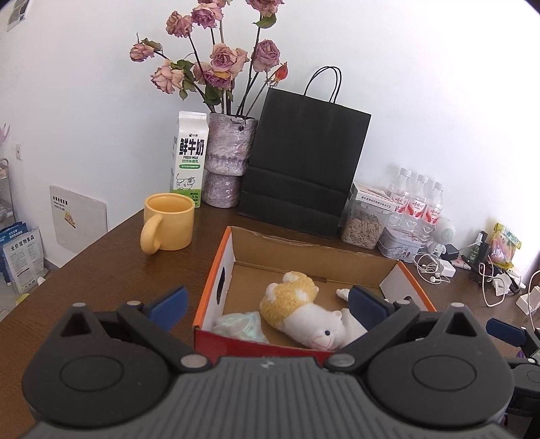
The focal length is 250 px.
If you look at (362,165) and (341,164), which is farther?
(362,165)

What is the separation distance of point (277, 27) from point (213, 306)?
702mm

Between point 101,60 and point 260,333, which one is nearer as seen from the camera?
point 260,333

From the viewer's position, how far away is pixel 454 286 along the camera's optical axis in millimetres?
535

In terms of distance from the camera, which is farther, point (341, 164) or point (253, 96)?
point (253, 96)

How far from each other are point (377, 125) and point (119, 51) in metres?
0.886

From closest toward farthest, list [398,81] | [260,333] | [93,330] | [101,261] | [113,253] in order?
[93,330] → [260,333] → [101,261] → [113,253] → [398,81]

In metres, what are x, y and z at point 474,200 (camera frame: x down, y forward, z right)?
(-0.084, 0.631, 0.688)

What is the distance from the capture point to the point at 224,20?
0.546 meters

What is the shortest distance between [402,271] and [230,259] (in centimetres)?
31.0

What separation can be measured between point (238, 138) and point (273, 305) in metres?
0.415

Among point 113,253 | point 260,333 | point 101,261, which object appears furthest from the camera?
point 113,253

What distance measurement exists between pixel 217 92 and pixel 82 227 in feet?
2.827

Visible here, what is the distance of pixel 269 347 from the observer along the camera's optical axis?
0.700 ft

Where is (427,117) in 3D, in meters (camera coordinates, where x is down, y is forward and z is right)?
(-0.312, 0.574, 0.459)

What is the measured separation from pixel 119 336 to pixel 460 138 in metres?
0.870

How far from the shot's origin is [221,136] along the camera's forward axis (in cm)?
56.8

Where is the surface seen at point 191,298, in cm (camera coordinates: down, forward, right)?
(10.5, 34.0, -11.1)

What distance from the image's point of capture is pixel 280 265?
1.450 ft

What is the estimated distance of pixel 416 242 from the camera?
58.9 cm

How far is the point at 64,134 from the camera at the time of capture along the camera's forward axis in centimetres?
75.4

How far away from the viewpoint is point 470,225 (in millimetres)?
664

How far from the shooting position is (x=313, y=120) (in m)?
0.545
